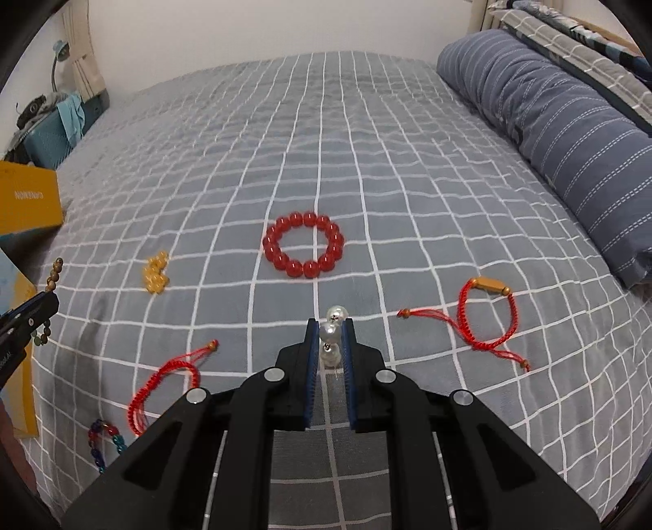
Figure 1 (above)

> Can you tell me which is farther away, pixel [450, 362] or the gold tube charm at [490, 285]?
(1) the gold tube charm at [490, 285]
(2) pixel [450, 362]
1
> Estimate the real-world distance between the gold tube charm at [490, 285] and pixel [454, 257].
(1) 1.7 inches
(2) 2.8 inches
1
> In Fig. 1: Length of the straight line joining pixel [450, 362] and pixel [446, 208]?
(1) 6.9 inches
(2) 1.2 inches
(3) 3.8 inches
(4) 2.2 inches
1
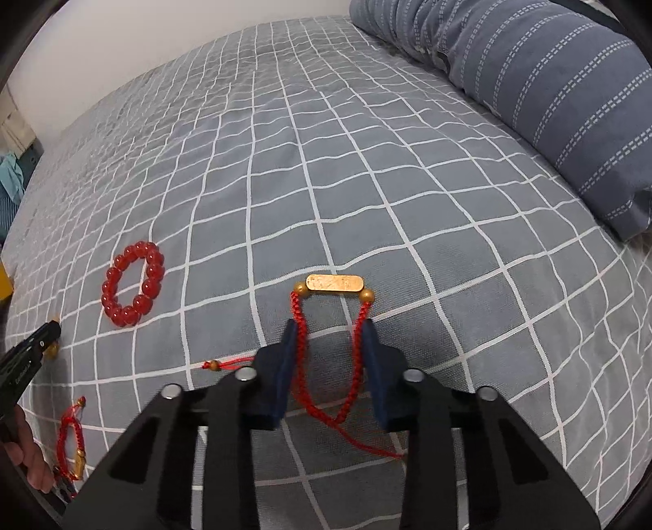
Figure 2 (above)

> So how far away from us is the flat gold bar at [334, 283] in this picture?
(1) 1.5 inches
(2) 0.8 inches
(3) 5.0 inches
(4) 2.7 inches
3
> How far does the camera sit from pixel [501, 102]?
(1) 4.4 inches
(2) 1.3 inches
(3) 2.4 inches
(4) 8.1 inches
4
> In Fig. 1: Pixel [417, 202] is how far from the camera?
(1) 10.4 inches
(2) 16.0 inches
1
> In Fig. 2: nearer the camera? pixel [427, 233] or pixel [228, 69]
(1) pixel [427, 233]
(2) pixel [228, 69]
1
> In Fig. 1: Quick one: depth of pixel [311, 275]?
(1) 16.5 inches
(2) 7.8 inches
2
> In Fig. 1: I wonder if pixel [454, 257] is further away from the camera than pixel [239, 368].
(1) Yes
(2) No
1
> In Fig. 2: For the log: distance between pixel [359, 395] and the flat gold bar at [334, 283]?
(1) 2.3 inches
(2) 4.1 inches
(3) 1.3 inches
1
